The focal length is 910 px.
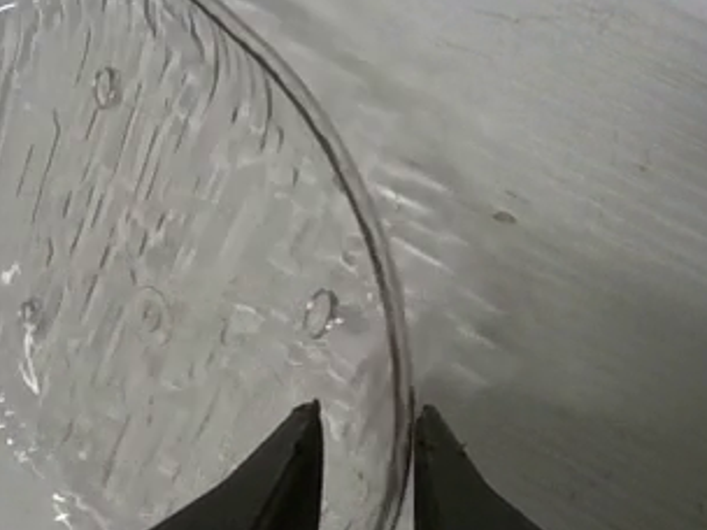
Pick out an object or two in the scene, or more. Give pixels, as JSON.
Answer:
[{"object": "flat clear plate", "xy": [105, 266]}]

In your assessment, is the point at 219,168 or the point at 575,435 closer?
the point at 575,435

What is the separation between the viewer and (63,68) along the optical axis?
0.610 ft

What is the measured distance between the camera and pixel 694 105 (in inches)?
4.96

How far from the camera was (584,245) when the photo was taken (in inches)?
5.52

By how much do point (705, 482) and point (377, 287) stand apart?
0.209 ft

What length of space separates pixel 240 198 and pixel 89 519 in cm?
10.3

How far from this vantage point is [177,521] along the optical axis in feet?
0.31

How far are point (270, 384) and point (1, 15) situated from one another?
0.09 meters

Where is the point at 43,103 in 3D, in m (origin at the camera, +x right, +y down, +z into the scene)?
(-0.063, -0.033, 0.192)

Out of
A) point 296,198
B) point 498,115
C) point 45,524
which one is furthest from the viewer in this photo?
point 45,524

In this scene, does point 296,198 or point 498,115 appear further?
point 296,198

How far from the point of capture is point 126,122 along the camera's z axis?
0.18m

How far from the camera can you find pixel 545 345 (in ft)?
0.49

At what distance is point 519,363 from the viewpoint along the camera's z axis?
0.498 feet

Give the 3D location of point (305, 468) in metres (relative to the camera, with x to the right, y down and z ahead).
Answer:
(-0.006, 0.027, 0.120)

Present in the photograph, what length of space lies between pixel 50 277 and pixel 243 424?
0.06 metres

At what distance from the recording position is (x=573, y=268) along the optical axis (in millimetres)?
142
